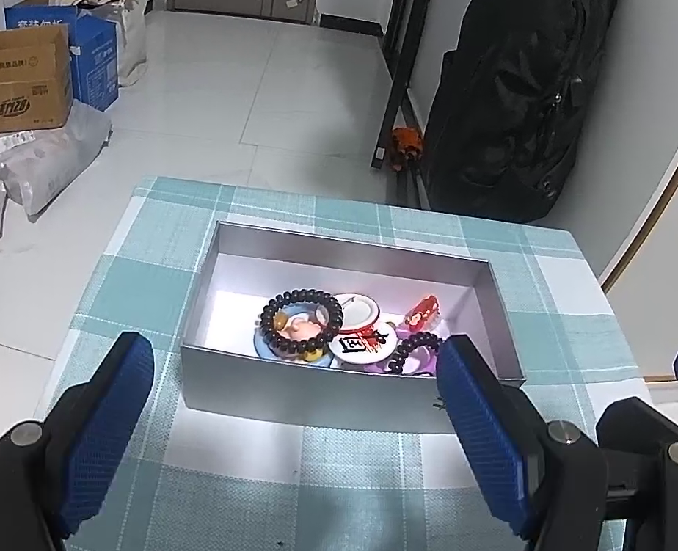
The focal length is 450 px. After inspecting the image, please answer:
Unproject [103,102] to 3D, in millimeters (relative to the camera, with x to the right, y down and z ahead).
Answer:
(-736, -536, 1208)

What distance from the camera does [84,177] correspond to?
1.00 metres

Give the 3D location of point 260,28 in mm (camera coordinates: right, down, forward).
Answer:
(-392, -1282, 2077)

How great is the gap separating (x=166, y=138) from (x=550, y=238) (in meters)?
1.10

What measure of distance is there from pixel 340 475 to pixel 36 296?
0.77m

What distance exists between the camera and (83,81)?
1034 mm

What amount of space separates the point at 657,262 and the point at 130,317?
0.61 meters

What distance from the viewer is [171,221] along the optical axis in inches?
13.76

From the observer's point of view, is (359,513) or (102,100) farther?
(102,100)

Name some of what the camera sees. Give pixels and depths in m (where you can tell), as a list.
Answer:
- black bag (529, 73): 0.467 m
- grey open box (294, 392): 0.227 m
- table (221, 521): 0.203 m
- dark bead bracelet (301, 320)
- red charm (420, 312): 0.310 m

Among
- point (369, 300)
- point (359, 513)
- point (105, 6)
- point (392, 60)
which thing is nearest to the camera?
point (359, 513)

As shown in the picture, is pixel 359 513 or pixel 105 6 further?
pixel 105 6

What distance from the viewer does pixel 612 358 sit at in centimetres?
33.4

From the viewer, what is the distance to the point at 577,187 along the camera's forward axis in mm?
566

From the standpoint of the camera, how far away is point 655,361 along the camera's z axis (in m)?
0.69

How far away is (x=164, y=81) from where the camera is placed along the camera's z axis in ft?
4.78

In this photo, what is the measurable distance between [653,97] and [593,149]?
131mm

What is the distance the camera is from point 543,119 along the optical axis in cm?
49.6
